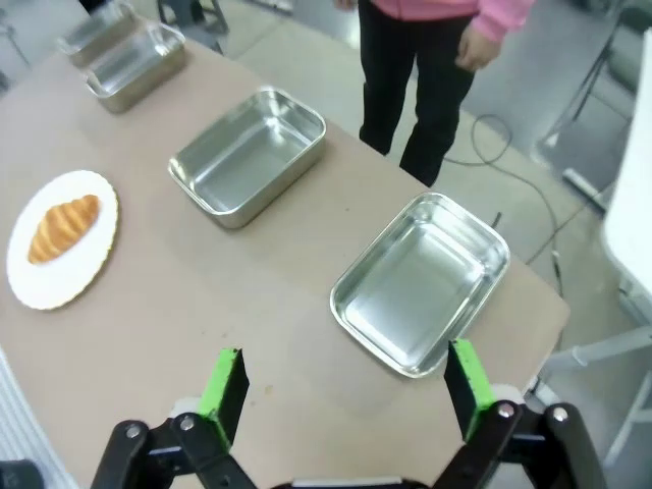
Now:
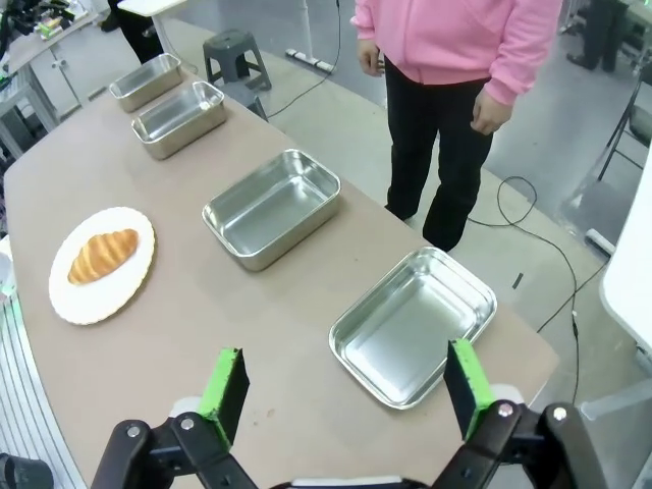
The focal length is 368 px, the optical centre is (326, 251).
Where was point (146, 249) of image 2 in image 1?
[109, 215]
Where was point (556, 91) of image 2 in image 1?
[528, 30]
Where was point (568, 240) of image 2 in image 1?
[546, 180]
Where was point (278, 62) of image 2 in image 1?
[235, 5]
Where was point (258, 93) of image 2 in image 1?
[216, 37]
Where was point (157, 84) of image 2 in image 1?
[109, 33]
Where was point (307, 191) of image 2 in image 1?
[284, 134]
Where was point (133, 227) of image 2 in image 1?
[93, 192]
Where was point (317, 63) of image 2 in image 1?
[276, 4]
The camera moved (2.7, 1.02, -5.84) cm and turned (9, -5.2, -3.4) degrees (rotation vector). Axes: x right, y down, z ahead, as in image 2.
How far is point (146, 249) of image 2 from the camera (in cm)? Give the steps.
Same point in image 1: (109, 215)
Lens distortion: too large to triangulate
Estimated depth ~ 53.2 cm
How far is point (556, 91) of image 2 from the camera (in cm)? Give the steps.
Same point in image 1: (528, 30)
Lens distortion: too large to triangulate
Estimated depth ~ 215.6 cm
